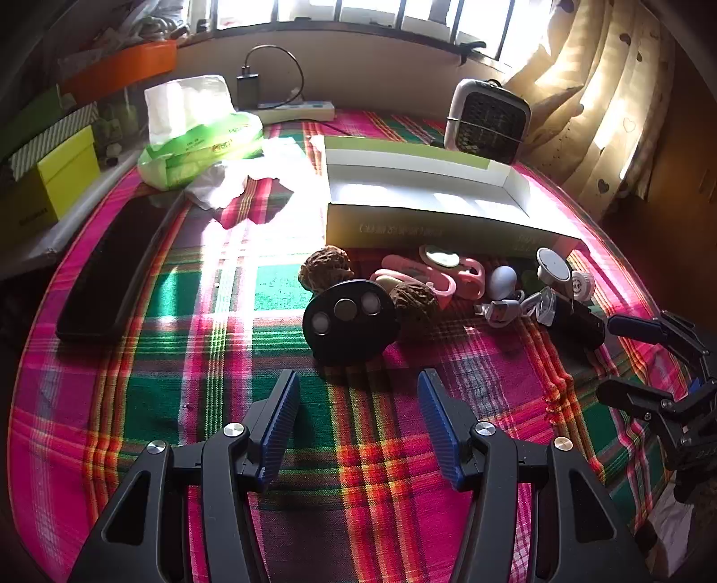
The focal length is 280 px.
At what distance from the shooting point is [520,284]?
19.3 cm

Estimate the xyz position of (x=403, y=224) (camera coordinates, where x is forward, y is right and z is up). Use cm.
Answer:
(17.4, 3.0, 5.3)

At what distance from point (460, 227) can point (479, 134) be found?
0.800 ft

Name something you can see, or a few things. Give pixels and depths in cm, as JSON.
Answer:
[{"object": "black disc", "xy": [351, 321], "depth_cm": 13.2}]

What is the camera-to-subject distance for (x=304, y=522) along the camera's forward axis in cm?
8.7

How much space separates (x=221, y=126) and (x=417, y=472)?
36.1cm

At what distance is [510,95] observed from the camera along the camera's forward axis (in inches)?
10.04

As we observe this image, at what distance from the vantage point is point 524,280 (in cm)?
19.5

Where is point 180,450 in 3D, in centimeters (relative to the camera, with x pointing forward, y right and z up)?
(6.5, -5.6, -4.6)

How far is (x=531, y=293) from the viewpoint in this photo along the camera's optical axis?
18.7cm

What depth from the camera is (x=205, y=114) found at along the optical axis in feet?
0.71

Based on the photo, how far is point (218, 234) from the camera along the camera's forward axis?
18.7cm

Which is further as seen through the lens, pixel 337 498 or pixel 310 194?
pixel 310 194

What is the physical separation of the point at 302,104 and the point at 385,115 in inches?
7.49

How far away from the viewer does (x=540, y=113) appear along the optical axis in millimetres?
420

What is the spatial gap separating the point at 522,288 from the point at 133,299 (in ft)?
0.94

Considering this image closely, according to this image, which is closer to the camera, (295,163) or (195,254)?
(195,254)

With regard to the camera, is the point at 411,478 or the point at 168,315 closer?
the point at 411,478
